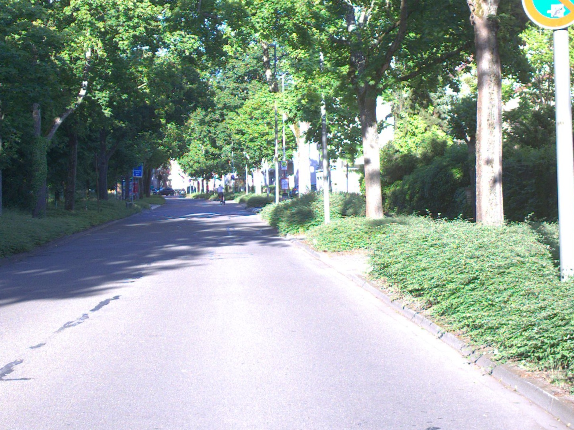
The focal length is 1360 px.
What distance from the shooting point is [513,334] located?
38.3ft

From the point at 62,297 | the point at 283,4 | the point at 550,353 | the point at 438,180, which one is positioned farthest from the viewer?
the point at 438,180

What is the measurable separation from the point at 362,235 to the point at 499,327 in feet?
57.9

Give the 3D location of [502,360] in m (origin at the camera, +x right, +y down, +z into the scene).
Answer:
(1.77, 1.19, 11.17)

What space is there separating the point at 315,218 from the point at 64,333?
27.5m

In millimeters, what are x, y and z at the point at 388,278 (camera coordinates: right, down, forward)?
(1521, 945, 20423)

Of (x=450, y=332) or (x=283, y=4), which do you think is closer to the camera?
(x=450, y=332)

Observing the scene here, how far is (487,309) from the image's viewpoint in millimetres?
12870

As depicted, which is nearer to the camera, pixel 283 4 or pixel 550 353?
pixel 550 353

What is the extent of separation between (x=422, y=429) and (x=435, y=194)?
39036mm

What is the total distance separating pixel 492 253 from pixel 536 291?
1897 mm

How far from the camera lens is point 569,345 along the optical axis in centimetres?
989

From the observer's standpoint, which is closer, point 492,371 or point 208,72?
point 492,371

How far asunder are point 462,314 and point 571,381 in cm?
476

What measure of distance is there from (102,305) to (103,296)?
1548 mm

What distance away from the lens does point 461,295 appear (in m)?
14.3

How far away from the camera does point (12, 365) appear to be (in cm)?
1174

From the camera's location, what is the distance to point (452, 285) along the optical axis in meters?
14.7

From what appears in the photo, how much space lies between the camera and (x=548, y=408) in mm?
9425

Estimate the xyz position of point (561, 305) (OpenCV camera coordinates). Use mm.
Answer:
(2122, 701, 10565)

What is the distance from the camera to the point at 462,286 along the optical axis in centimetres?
1414

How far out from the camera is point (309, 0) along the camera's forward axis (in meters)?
31.5

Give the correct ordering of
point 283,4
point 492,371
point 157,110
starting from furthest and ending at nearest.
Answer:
point 157,110 > point 283,4 > point 492,371
